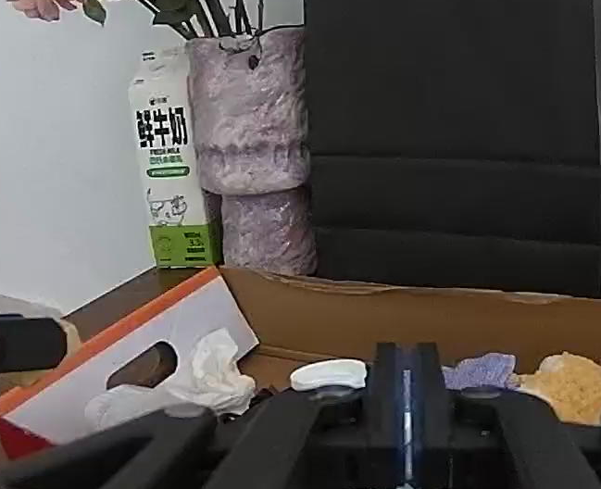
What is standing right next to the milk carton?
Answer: A mottled purplish vase
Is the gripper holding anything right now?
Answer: It doesn't appear to be holding anything.
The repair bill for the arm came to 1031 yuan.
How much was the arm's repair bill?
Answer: 1031 yuan
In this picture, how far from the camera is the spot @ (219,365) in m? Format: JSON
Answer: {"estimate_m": 0.47}
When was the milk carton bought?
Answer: I can't tell from the photo when it was bought.
